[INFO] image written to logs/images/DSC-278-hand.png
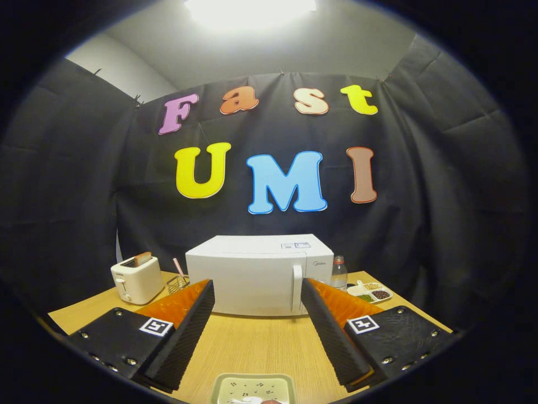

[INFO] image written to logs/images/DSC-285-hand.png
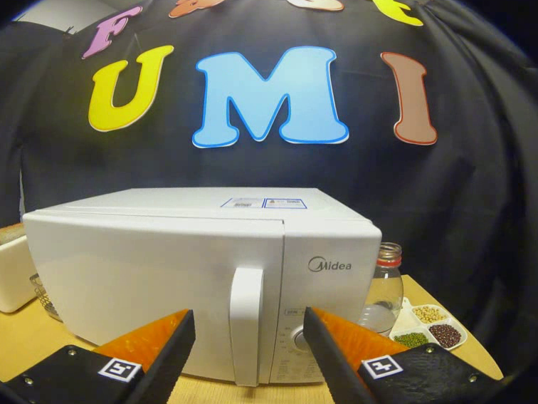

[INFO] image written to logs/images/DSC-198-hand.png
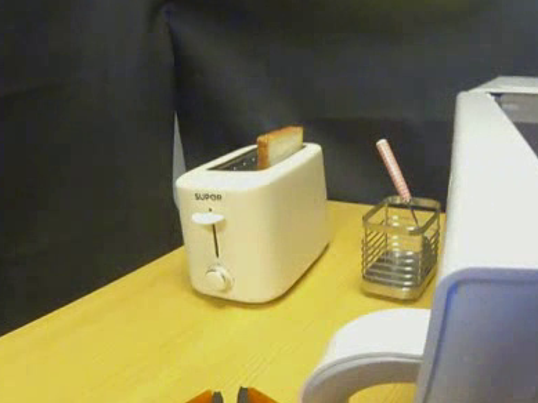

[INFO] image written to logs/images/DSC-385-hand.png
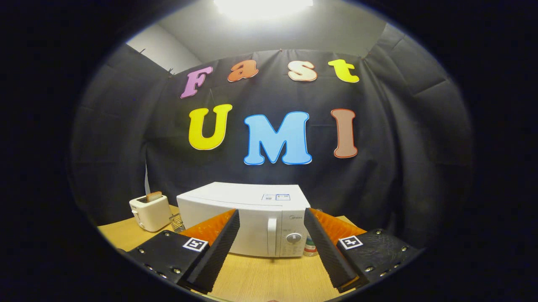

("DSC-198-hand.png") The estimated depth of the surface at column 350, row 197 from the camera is 84 cm.
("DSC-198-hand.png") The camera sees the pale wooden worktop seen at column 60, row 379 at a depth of 37 cm.
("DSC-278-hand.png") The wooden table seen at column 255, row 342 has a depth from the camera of 32 cm.
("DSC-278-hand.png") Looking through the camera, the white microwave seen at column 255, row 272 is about 43 cm away.
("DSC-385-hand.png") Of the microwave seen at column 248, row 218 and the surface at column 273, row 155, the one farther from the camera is the surface at column 273, row 155.
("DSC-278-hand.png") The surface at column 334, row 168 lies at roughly 78 cm from the camera.
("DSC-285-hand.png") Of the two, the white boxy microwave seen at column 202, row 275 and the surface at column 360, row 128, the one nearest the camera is the white boxy microwave seen at column 202, row 275.
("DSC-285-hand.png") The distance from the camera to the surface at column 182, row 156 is 52 cm.
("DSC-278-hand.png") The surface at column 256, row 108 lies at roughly 86 cm from the camera.
